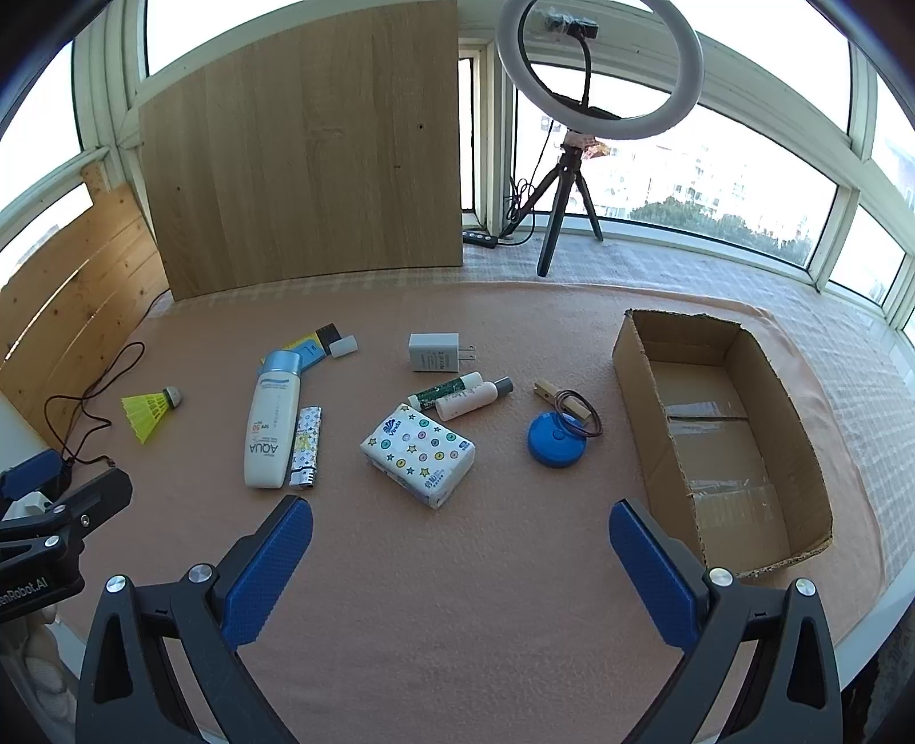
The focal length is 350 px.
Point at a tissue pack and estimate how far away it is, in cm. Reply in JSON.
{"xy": [418, 452], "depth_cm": 26.1}
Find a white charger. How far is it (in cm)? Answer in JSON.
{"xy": [436, 352], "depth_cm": 33.1}
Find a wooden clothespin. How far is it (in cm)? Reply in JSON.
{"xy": [557, 401], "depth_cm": 30.1}
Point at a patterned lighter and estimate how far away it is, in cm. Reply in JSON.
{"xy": [304, 448], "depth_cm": 28.5}
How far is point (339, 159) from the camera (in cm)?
37.7
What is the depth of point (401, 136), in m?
0.362
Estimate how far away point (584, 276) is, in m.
0.472
